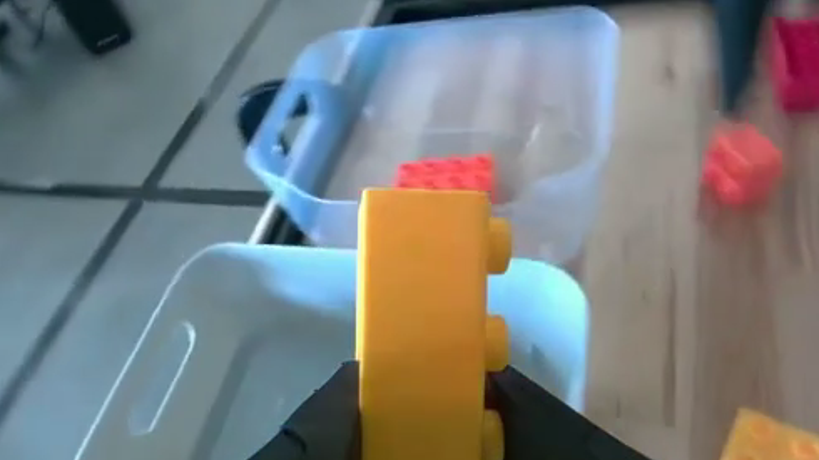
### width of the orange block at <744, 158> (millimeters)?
41 mm

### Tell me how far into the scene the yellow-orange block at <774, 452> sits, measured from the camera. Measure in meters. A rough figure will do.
0.21 m

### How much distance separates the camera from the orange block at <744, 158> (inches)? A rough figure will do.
11 in

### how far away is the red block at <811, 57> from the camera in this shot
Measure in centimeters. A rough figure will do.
32 cm

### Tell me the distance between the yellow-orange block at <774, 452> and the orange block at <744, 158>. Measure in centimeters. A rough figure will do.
16 cm

